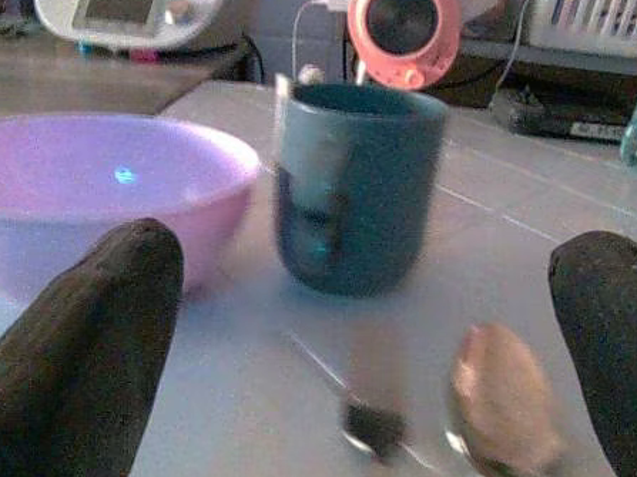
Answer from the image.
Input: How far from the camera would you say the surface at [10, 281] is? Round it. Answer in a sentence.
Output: From the look of it, the surface at [10, 281] is 8 in from the camera.
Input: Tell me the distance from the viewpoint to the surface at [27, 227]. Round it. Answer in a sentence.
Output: From the look of it, the surface at [27, 227] is 8 in from the camera.
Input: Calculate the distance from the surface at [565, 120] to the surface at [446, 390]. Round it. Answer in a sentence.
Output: The vector from the surface at [565, 120] to the surface at [446, 390] has a length of 19 in.
